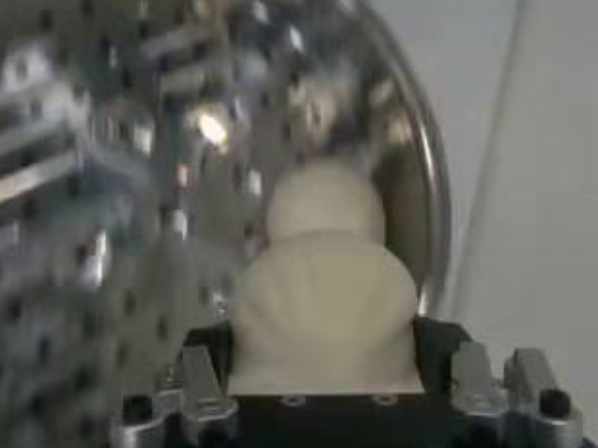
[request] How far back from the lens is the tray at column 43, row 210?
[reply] 33.7 cm
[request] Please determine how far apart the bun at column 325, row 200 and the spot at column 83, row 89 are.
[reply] 15.1 cm
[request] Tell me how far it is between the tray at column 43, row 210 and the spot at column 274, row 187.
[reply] 13.3 cm
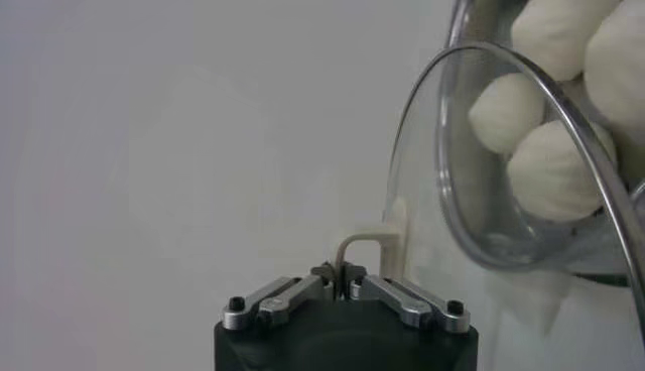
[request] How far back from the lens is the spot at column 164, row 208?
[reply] 60.3 cm
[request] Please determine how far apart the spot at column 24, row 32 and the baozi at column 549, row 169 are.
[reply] 78.1 cm
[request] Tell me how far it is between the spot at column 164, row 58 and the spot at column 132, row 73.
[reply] 6.4 cm
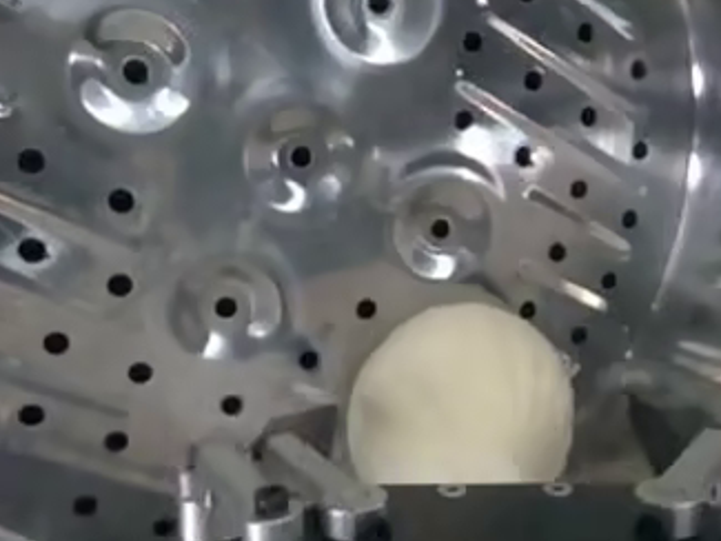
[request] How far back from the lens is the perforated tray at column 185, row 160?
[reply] 21.7 cm
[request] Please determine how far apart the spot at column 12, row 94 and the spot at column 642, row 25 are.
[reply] 19.2 cm
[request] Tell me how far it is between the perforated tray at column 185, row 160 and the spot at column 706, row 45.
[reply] 17.1 cm
